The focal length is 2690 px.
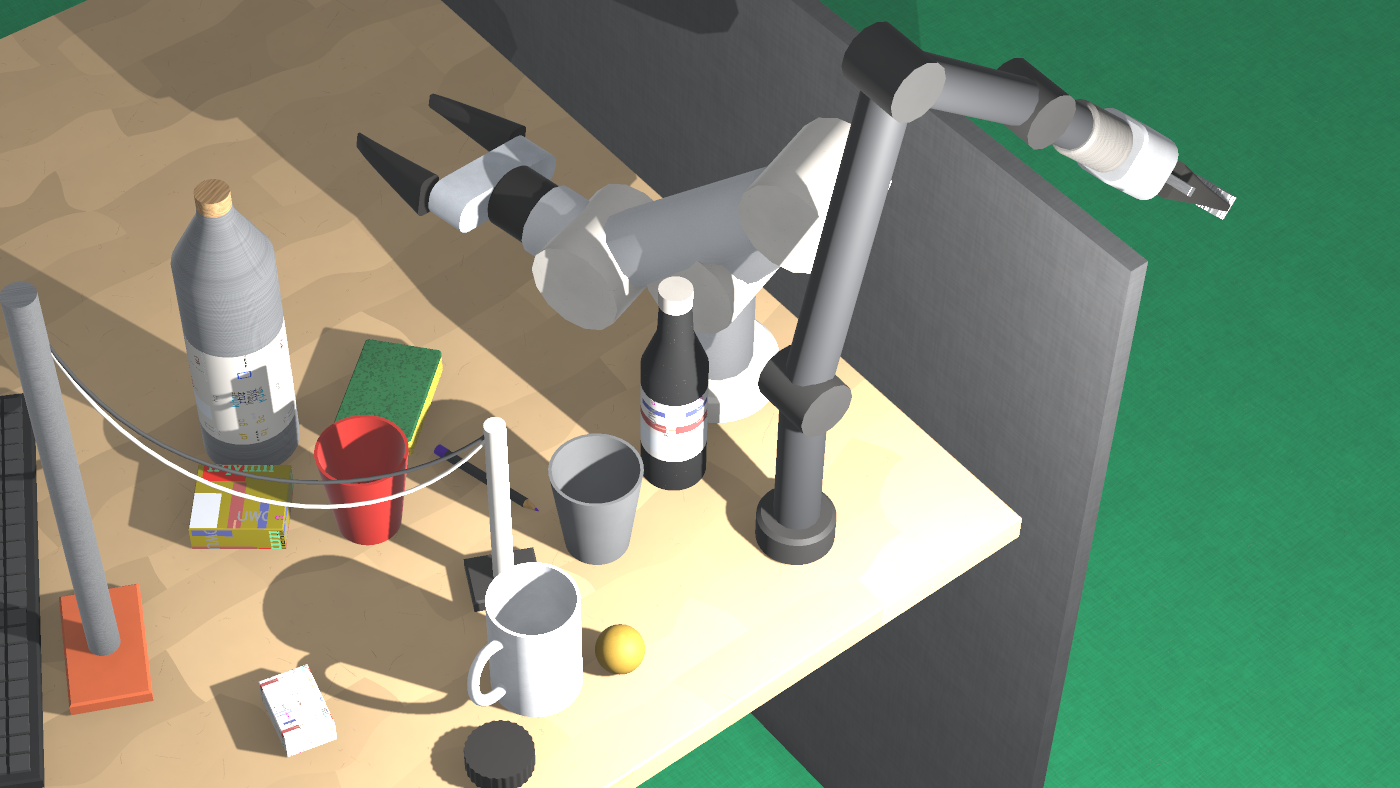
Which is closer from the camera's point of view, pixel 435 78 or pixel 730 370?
pixel 730 370

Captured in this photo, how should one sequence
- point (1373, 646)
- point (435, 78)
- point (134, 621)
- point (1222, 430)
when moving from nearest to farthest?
point (134, 621) → point (435, 78) → point (1373, 646) → point (1222, 430)

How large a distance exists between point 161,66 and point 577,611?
0.923 metres

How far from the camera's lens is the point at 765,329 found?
252.2cm

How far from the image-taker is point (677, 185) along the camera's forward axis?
2.819 m

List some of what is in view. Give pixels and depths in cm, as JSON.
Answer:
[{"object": "pencil", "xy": [482, 477], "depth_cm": 242.9}, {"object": "sponge", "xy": [393, 385], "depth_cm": 247.9}]

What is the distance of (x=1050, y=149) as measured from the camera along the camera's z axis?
157.67 inches

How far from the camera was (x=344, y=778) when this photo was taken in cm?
222.1

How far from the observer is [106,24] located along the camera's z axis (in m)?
2.852

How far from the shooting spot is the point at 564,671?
2.233 m

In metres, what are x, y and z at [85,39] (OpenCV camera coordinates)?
(-0.648, -0.374, 2.835)

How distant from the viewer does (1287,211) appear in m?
3.924

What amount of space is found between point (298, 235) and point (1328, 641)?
1.486 m

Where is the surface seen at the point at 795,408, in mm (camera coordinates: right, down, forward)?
(79, 12, 2228)

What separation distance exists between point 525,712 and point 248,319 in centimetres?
41.0

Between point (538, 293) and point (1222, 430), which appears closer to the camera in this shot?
point (538, 293)

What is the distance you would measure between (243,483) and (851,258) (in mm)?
615

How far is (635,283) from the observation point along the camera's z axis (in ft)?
7.875
